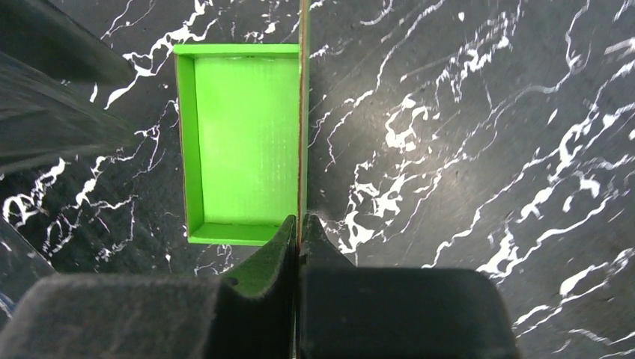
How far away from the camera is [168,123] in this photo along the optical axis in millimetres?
278

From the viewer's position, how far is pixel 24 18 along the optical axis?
16.4cm

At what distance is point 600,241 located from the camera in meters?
0.251

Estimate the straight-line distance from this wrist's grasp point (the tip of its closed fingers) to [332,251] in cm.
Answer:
5.4

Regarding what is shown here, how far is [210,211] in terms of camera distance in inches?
9.37

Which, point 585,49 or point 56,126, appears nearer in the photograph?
point 56,126

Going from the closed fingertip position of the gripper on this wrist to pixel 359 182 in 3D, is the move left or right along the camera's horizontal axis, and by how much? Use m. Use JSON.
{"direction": "right", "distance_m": 0.041}

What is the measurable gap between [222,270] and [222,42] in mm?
195

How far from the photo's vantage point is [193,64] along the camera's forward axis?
0.694 ft

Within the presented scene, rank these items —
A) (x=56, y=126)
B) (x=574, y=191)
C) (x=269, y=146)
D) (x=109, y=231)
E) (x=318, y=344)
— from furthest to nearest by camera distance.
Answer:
(x=109, y=231) > (x=574, y=191) > (x=269, y=146) > (x=56, y=126) > (x=318, y=344)

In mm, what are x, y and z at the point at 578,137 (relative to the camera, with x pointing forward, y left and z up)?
(243, -197, 35)

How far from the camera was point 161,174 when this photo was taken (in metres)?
0.285

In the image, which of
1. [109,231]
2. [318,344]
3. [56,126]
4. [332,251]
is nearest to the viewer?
[318,344]

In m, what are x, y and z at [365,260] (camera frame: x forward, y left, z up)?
(0.274, -0.040, -0.066)

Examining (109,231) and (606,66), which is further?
(109,231)

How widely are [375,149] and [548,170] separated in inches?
5.27

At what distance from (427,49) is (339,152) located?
10.4 centimetres

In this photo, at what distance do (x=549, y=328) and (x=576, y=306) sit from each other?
0.091ft

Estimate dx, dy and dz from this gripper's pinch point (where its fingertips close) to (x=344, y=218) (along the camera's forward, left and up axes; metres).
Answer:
(0.122, -0.029, -0.012)

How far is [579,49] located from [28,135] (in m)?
0.337

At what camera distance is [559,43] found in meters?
0.237

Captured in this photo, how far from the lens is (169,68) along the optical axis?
0.892ft

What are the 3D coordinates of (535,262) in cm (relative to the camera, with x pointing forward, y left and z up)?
(25.9, -17.4, -6.4)

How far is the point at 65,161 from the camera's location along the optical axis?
29.4cm

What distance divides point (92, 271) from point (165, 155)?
13.7cm

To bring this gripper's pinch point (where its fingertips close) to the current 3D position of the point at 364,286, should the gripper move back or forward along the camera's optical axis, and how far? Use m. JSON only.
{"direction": "back", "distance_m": 0.117}

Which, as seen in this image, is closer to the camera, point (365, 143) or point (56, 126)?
point (56, 126)
